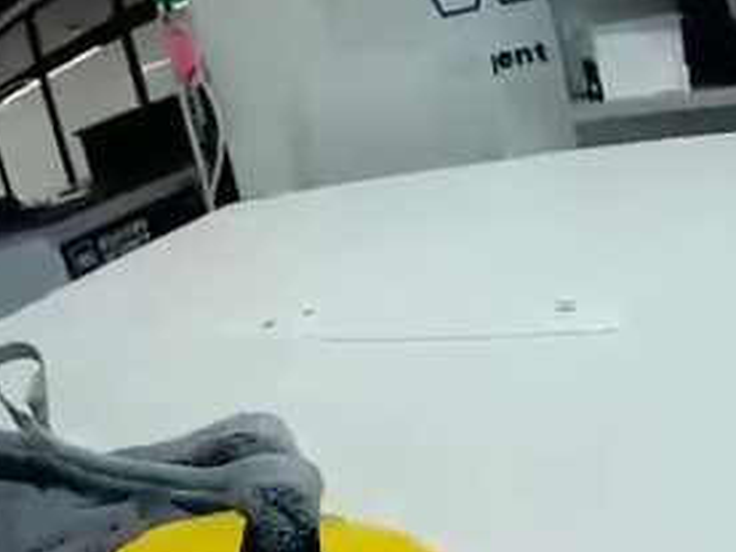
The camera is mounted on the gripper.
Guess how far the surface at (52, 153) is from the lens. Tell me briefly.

4.12 m from the camera.

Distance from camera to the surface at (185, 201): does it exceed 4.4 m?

no

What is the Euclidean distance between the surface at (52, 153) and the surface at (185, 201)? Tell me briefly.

Estimated: 2.36 m.

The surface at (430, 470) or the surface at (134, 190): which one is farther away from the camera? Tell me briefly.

The surface at (134, 190) is the farther one.

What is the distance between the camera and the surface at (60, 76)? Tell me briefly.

I'd say 3.83 m.

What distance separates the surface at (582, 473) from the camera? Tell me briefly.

Somewhere near 0.22 m.

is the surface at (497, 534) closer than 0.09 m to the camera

no

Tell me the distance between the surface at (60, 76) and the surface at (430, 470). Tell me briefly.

Approximately 4.67 m.

